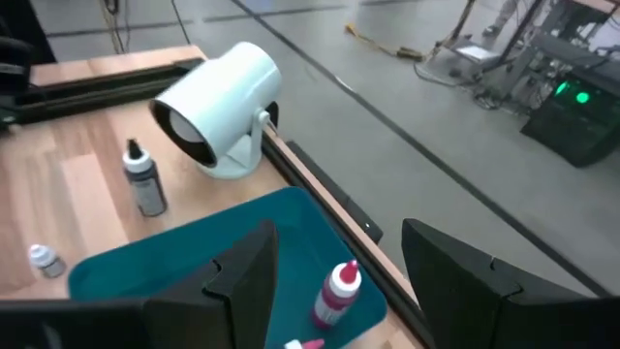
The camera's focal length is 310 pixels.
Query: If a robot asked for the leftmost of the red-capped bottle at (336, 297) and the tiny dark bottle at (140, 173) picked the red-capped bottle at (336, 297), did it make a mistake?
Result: Yes
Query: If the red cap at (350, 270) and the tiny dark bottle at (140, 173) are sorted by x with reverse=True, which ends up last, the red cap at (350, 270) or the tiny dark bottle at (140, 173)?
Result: The tiny dark bottle
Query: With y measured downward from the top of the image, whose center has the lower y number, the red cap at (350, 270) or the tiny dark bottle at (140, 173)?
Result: The tiny dark bottle
